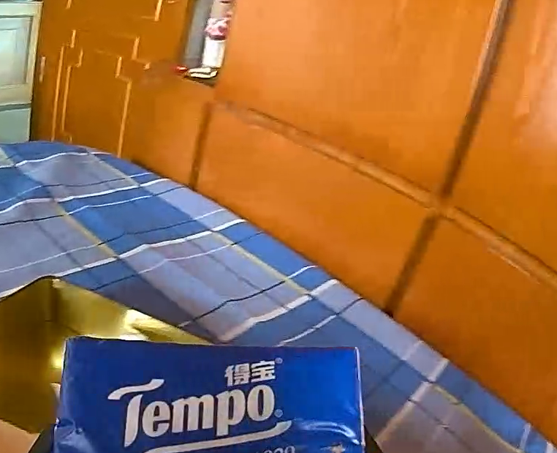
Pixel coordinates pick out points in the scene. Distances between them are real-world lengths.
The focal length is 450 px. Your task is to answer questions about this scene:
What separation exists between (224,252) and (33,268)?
0.244m

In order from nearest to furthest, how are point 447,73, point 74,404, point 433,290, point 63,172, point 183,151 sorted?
point 74,404 → point 447,73 → point 433,290 → point 63,172 → point 183,151

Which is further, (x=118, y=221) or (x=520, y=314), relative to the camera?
(x=118, y=221)

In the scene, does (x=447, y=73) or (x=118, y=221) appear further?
(x=118, y=221)

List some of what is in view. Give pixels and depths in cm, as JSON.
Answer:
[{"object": "blue Tempo tissue pack", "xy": [210, 440], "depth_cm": 9.0}]

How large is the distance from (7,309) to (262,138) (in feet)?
1.453

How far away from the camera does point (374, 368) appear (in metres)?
0.450

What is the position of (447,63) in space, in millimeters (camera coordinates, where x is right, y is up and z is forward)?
(203, 197, 481)

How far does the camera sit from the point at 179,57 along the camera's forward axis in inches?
51.31

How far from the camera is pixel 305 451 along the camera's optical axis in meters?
0.092

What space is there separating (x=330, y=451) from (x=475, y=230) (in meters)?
0.461

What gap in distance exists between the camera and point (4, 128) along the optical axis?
2810mm

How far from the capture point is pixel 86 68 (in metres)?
1.522

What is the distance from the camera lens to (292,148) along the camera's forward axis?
2.081 ft

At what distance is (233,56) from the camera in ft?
2.181

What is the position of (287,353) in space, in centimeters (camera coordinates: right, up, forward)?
(0.3, -3.0, 10.5)

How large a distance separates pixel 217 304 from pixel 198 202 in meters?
0.269

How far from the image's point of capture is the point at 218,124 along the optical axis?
71.0 centimetres
